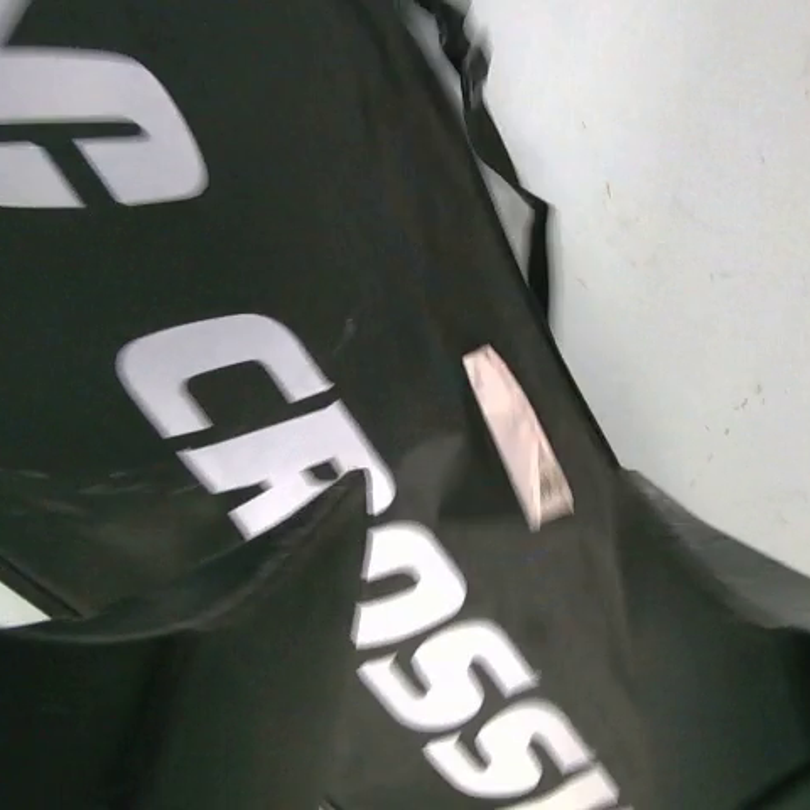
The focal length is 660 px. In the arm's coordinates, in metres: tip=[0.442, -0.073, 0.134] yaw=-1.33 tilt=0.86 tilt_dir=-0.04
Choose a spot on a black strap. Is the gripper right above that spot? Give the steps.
Black strap: at (469, 59)
Spot straight below the gripper: (413, 440)
Error right in the picture ~ 0.027 m
Error up in the picture ~ 0.148 m
Picture right, in the arm's axes = (cos(yaw), sin(yaw)) = (cos(-1.33), sin(-1.33)) = (0.238, -0.971)
Picture up, in the arm's axes = (-sin(yaw), cos(yaw)) = (0.971, 0.238)
Move = error right * picture right + error up * picture up = 0.027 * (0.238, -0.971) + 0.148 * (0.971, 0.238) = (0.150, 0.009) m
New position = tip + move = (0.442, -0.073) + (0.150, 0.009) = (0.592, -0.064) m
Length of the move = sqrt(0.150**2 + 0.009**2) = 0.150 m
Lined up (within 0.02 m)? 0.150 >= 0.02, so no
